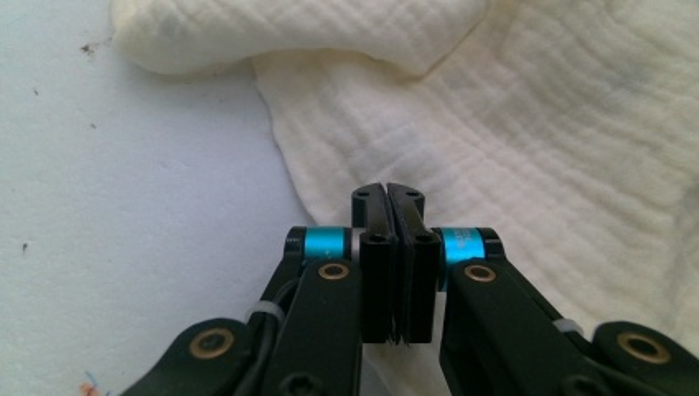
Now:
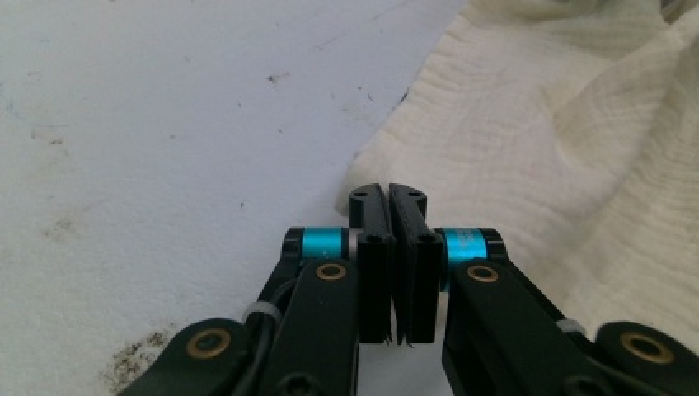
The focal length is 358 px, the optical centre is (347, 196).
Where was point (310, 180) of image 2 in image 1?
[129, 195]
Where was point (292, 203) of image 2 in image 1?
[100, 235]
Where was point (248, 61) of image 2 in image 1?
[56, 26]
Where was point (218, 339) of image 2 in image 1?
on the gripper
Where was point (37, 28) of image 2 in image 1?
out of view
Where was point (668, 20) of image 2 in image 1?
out of view
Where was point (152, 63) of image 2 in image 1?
out of view
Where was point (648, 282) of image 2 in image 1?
[582, 283]
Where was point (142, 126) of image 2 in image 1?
out of view
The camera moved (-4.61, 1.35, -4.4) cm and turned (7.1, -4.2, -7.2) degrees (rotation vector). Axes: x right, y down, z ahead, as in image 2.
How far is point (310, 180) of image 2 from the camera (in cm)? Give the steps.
Match in image 1: (129, 195)
Lens distortion: small
Without the rotation = (129, 195) rotated by (-7.1, 4.2, 7.2) degrees = (162, 214)
Parallax in x = 162 - 310 = -148 px
Pixels from centre = 162 - 347 = -185 px
Depth = (focal length · move right - pixels from centre · move ahead) / parallax = (358 · (-4.61) - (-185) · (-4.4)) / (-148) = (-1650.38 - 814) / (-148) = -2464.38 / (-148) = 16.7 cm
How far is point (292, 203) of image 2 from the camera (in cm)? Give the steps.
Match in image 1: (100, 235)
Lens distortion: small
Without the rotation = (100, 235) rotated by (-7.1, 4.2, 7.2) degrees = (128, 249)
Parallax in x = 128 - 292 = -164 px
Pixels from centre = 128 - 347 = -219 px
Depth = (focal length · move right - pixels from centre · move ahead) / parallax = (358 · (-4.61) - (-219) · (-4.4)) / (-164) = (-1650.38 - 963.6) / (-164) = -2613.98 / (-164) = 15.9 cm
